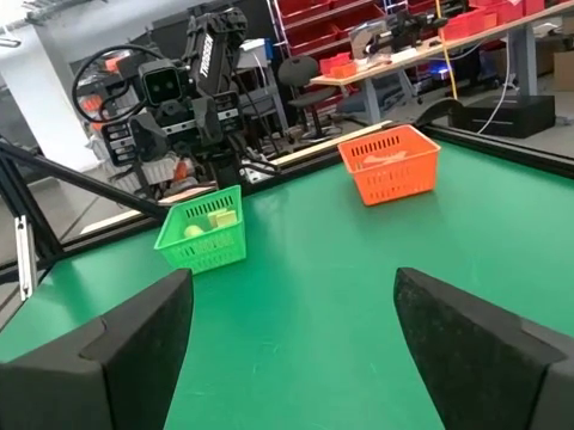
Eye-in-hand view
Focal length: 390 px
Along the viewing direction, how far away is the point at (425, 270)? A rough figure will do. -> Roughly 37 centimetres.
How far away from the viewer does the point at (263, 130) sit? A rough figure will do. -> Roughly 385 centimetres.
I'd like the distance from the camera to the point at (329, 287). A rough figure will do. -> Approximately 39 centimetres.
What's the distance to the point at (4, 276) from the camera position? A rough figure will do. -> 65 centimetres or so.
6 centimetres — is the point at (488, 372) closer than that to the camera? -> no
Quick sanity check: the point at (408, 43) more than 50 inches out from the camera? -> yes
